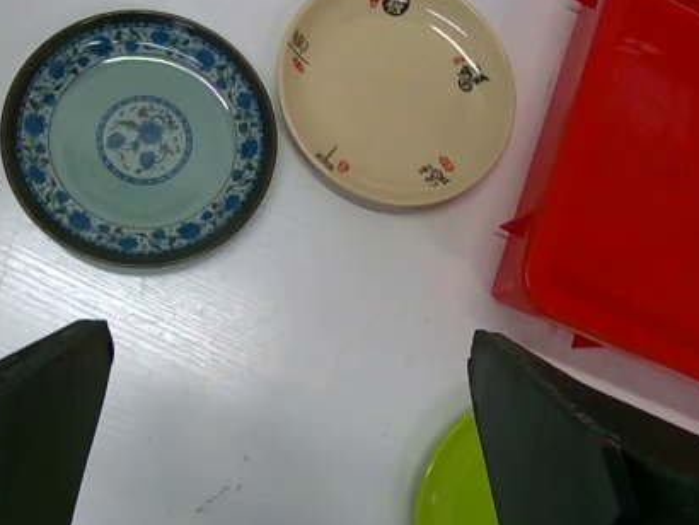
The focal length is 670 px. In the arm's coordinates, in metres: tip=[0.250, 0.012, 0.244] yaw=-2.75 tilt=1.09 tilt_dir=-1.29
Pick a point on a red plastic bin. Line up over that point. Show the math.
Red plastic bin: at (684, 225)
Going straight down, the gripper lands at: (215, 376)
Gap right in the image ≈ 0.304 m
Gap up in the image ≈ 0.103 m
Image right, in the arm's axes = (cos(yaw), sin(yaw)) = (cos(-2.75), sin(-2.75)) = (-0.924, -0.382)
Image up, in the arm's axes = (-sin(yaw), cos(yaw)) = (0.382, -0.924)
Move = gap right * image right + gap up * image up = 0.304 * (-0.924, -0.382) + 0.103 * (0.382, -0.924) = (-0.242, -0.211) m
Target = tip + move = (0.250, 0.012) + (-0.242, -0.211) = (0.008, -0.199) m
Distance to move = sqrt((-0.242)^2 + (-0.211)^2) = 0.321 m
Lined up before the move (within 0.02 m)? 0.321 >= 0.02, so no
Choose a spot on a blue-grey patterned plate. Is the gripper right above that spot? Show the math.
Blue-grey patterned plate: at (138, 138)
Going straight down, the gripper lands at: (215, 376)
Gap right in the image ≈ -0.050 m
Gap up in the image ≈ 0.133 m
Image right, in the arm's axes = (cos(yaw), sin(yaw)) = (cos(-2.75), sin(-2.75)) = (-0.924, -0.382)
Image up, in the arm's axes = (-sin(yaw), cos(yaw)) = (0.382, -0.924)
Move = gap right * image right + gap up * image up = -0.050 * (-0.924, -0.382) + 0.133 * (0.382, -0.924) = (0.097, -0.104) m
Target = tip + move = (0.250, 0.012) + (0.097, -0.104) = (0.347, -0.092) m
Distance to move = sqrt(0.097^2 + (-0.104)^2) = 0.142 m
Lined up (within 0.02 m)? 0.142 >= 0.02, so no
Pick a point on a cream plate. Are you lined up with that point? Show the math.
Cream plate: at (398, 92)
Going straight down, the gripper lands at: (215, 376)
Gap right in the image ≈ 0.105 m
Gap up in the image ≈ 0.175 m
Image right, in the arm's axes = (cos(yaw), sin(yaw)) = (cos(-2.75), sin(-2.75)) = (-0.924, -0.382)
Image up, in the arm's axes = (-sin(yaw), cos(yaw)) = (0.382, -0.924)
Move = gap right * image right + gap up * image up = 0.105 * (-0.924, -0.382) + 0.175 * (0.382, -0.924) = (-0.030, -0.202) m
Target = tip + move = (0.250, 0.012) + (-0.030, -0.202) = (0.220, -0.190) m
Distance to move = sqrt((-0.030)^2 + (-0.202)^2) = 0.204 m
Lined up (within 0.02 m)? 0.204 >= 0.02, so no
